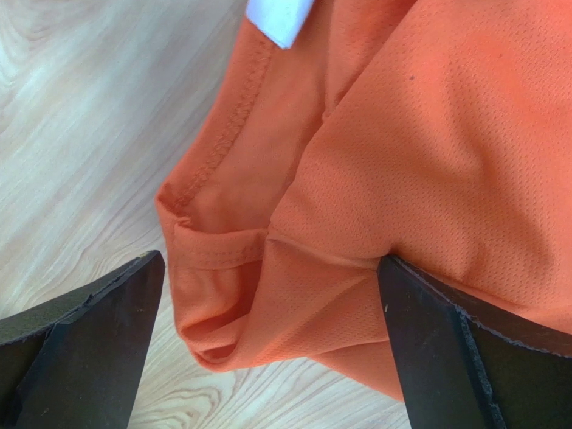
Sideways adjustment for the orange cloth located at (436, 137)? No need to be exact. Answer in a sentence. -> To be in line with the orange cloth located at (436, 137), the fingertips should slide 0.05 metres to the right.
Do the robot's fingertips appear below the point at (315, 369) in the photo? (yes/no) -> No.
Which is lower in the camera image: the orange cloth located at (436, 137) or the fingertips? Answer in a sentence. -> In the camera image, the fingertips appear lower than the orange cloth located at (436, 137).
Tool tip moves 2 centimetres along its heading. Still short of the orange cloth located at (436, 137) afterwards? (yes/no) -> No.
